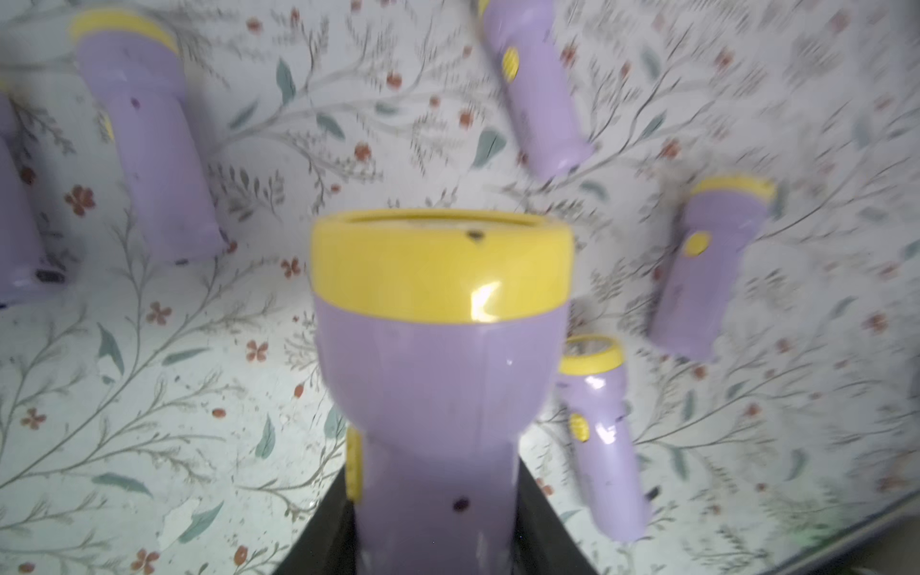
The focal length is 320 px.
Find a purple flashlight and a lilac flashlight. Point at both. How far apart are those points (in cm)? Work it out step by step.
Purple flashlight: pixel (726, 208), depth ≈ 22.0 cm
Lilac flashlight: pixel (592, 370), depth ≈ 19.0 cm
Gap across the image ≈ 14.3 cm
Depth gap = 22.0 − 19.0 = 3.0 cm
Distance = √(gap across the image² + depth gap²) = √(14.3² + 3.0²) = 14.6 cm
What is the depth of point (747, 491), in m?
0.245
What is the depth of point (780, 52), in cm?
25.9
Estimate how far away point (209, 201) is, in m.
0.186
